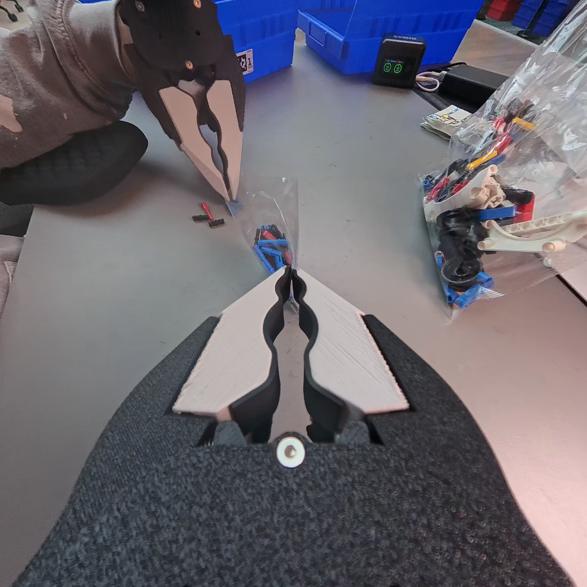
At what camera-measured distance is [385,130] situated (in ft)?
1.227

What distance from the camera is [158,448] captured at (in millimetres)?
56

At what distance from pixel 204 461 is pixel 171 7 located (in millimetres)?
308

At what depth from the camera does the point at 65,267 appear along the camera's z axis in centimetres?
22.6

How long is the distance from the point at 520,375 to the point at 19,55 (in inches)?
20.61

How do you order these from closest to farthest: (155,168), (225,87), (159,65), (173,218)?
(159,65) → (225,87) → (173,218) → (155,168)

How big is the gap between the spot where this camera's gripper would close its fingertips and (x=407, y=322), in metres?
0.118

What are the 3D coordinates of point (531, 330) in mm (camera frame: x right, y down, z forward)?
(200, 31, 207)

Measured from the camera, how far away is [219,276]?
0.226 m

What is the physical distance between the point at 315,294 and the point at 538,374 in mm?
202

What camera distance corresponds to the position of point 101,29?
0.225 m

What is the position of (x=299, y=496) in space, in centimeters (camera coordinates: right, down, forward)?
(0.1, 3.7, 4.5)

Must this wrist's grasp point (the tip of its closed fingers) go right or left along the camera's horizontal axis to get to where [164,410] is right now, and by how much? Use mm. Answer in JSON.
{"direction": "left", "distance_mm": 33}

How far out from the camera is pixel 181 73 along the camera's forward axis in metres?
0.213

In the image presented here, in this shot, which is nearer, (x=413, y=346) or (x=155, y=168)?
(x=413, y=346)

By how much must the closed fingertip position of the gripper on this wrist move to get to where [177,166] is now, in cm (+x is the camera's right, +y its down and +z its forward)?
(-14.6, -14.7, 15.9)

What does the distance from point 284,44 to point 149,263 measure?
1.625ft

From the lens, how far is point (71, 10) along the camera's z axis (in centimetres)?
22.8

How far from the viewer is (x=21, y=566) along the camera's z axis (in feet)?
0.418

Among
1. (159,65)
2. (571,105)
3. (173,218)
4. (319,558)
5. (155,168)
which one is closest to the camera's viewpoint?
(319,558)

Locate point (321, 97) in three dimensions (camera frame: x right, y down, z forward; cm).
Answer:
(4.8, -33.8, 42.6)

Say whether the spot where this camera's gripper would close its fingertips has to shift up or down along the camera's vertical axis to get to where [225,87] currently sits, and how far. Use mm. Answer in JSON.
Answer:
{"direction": "up", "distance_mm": 174}

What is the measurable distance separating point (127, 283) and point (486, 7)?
5.897 metres

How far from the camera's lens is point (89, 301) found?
20.8 centimetres

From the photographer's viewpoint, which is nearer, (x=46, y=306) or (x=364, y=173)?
(x=46, y=306)

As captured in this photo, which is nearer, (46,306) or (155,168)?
(46,306)

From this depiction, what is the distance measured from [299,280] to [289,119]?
37.2 cm
